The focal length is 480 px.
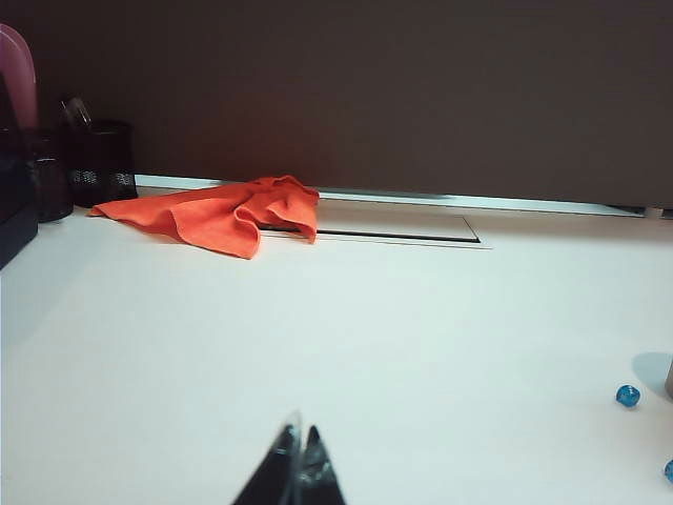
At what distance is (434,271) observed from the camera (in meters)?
0.536

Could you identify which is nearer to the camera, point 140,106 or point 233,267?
point 233,267

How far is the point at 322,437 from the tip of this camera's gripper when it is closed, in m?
0.231

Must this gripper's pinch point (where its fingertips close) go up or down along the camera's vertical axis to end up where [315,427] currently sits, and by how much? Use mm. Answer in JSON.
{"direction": "down", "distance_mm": 77}

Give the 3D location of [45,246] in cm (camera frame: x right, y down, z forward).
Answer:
(-32.3, -0.8, 51.8)

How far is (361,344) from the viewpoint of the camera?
0.404 m

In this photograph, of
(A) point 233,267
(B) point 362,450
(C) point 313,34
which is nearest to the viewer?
(B) point 362,450

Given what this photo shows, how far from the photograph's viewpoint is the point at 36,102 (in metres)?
0.590

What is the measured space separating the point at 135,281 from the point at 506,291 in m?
0.378

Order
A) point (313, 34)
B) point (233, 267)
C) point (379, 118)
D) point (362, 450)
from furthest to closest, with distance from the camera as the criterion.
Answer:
point (379, 118) > point (313, 34) > point (233, 267) > point (362, 450)

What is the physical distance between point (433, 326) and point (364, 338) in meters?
0.069

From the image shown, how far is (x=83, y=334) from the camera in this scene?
0.388 metres

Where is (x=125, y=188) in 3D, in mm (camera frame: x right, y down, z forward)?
(-296, -88, 647)

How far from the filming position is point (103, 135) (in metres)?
0.595

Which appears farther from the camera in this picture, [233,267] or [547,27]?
[547,27]

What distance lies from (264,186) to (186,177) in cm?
12.3

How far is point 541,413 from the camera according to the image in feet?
1.134

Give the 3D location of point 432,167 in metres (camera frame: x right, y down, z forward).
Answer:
(0.127, -0.125, 0.695)

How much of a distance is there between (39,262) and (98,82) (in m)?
0.275

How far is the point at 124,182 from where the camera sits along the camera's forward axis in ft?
2.113

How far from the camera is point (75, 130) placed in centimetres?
58.6

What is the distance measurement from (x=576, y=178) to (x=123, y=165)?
0.639 metres

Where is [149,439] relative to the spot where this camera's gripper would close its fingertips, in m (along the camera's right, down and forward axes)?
(-0.112, 0.077, 0.203)

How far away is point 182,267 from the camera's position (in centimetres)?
49.9

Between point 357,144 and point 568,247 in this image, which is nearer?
point 568,247

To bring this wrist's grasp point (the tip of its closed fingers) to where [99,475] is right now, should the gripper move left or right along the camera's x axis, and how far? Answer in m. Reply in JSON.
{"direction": "left", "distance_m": 0.131}

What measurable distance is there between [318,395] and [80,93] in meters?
0.541
